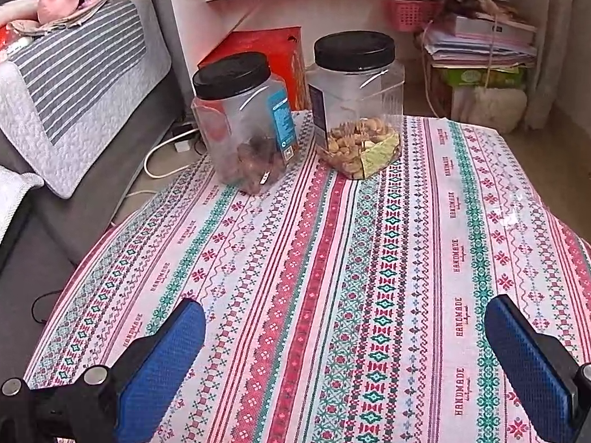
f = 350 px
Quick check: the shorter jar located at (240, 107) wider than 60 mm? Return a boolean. True
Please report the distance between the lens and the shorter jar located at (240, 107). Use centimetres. 35.8
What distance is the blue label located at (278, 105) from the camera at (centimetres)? 39.7
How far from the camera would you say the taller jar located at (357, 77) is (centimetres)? 35.6
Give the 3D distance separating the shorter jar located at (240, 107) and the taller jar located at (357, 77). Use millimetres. 130
